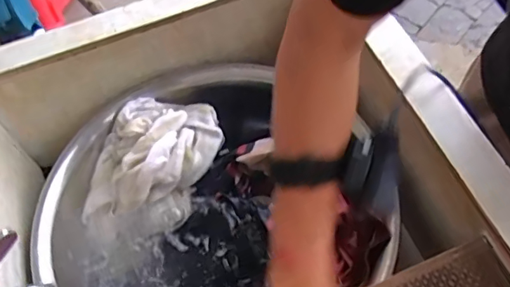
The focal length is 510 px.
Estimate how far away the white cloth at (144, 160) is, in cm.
63.0
